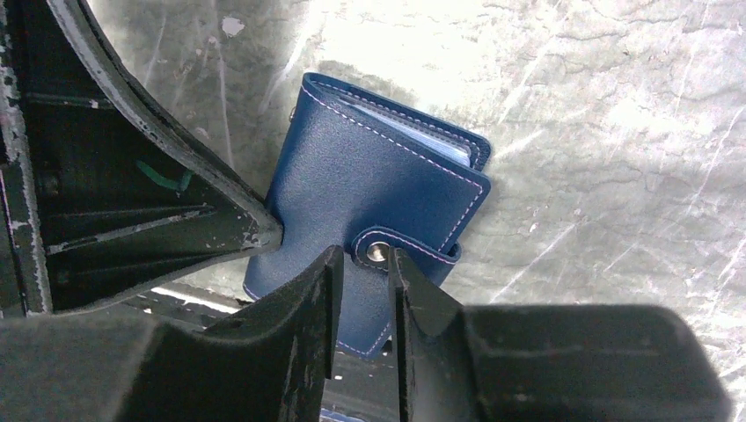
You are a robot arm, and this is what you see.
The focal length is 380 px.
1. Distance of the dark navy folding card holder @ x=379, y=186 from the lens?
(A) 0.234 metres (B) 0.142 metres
B
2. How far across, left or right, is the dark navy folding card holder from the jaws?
0.006 metres right.
